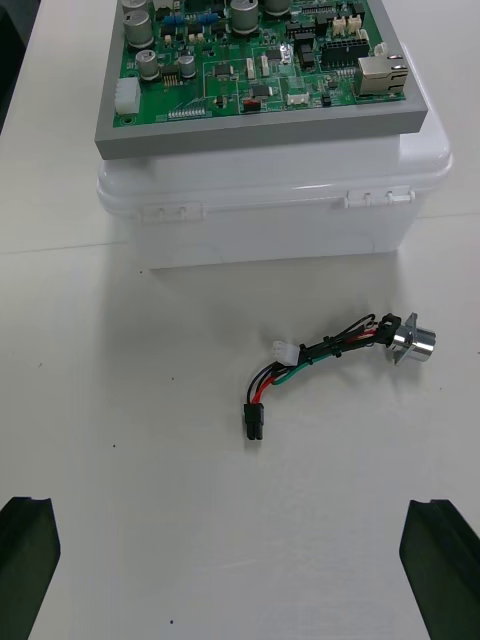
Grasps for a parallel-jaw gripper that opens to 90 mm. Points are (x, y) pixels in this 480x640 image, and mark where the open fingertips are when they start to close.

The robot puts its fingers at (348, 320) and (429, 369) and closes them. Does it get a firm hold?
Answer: Yes

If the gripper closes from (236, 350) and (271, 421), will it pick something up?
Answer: No

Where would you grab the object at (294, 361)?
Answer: [[306, 332], [330, 375]]

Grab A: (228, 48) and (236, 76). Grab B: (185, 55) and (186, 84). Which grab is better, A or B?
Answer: B

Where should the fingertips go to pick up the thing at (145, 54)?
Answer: [[165, 87], [169, 56]]

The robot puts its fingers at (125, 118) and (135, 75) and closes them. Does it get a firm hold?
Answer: No

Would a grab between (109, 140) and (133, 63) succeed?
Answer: No

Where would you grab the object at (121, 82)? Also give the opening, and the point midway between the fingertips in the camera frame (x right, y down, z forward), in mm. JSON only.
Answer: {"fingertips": [[102, 101], [157, 97]], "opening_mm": 34, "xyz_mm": [-64, -135, 238]}

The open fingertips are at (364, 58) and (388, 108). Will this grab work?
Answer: Yes

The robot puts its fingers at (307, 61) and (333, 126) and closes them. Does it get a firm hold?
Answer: No

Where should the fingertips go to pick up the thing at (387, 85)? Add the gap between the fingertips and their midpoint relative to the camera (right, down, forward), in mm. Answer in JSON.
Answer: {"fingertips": [[372, 52], [385, 115]], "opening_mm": 58, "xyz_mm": [84, -140, 228]}

